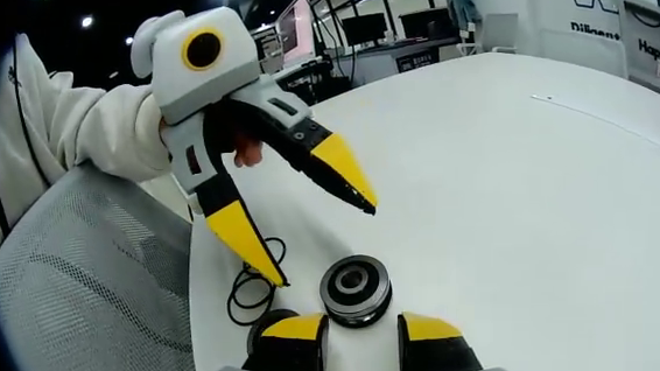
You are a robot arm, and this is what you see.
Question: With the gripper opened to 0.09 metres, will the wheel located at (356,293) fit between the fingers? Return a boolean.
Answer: true

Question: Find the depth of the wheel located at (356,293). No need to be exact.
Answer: Somewhere near 13 centimetres.

